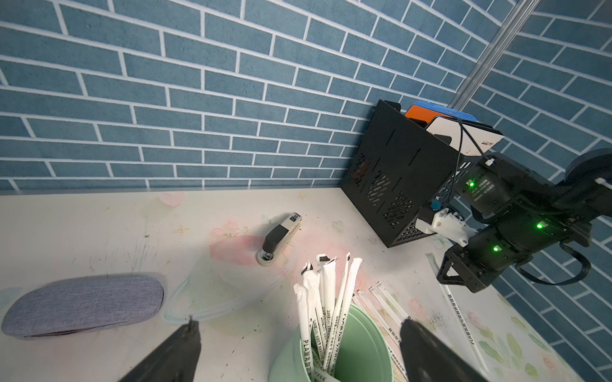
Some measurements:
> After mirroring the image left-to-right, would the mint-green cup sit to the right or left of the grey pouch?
Left
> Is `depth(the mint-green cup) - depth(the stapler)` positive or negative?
Negative
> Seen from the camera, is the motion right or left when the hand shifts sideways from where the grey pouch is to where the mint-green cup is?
Right
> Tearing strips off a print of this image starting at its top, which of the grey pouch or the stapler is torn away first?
The stapler
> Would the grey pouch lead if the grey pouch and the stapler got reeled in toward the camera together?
Yes
